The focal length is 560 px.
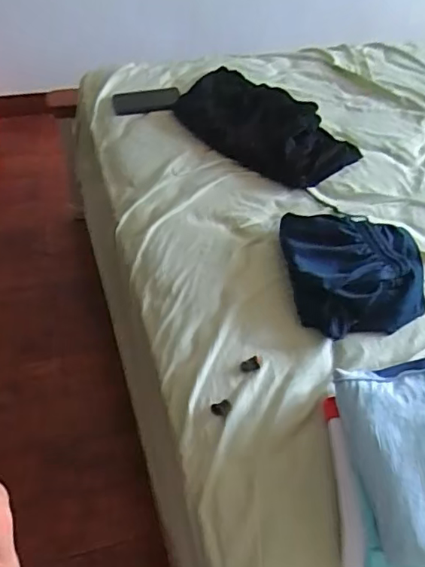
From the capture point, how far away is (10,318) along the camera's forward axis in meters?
1.41

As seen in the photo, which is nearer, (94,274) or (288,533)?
(288,533)

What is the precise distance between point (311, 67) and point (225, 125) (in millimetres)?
375

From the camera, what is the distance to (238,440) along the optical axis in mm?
767

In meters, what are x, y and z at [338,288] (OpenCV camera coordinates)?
(0.201, 0.008, 0.891)

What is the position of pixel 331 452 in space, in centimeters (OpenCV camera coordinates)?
(15.9, 22.6, 74.9)

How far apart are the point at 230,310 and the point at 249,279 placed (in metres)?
0.07

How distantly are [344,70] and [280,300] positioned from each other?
71.7 cm

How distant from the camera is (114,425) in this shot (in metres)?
1.26

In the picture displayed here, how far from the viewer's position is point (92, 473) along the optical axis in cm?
121.2

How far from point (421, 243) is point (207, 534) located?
63.2 centimetres

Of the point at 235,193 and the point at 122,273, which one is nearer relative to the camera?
the point at 122,273

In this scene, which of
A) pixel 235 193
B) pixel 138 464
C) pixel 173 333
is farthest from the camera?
pixel 138 464

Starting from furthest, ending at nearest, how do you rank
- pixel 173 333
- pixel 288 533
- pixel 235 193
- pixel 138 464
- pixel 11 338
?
pixel 11 338 > pixel 138 464 > pixel 235 193 > pixel 173 333 > pixel 288 533

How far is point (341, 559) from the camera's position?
0.66 meters

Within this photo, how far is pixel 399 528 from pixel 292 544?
0.444 ft

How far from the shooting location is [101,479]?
1204 millimetres

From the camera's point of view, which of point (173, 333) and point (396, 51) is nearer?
point (173, 333)

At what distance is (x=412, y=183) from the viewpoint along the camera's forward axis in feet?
3.68

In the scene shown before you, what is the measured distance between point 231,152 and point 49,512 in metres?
0.83

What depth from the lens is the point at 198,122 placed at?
1131 mm

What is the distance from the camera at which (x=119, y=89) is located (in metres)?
1.24

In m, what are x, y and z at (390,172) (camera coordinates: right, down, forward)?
(0.362, -0.226, 1.136)
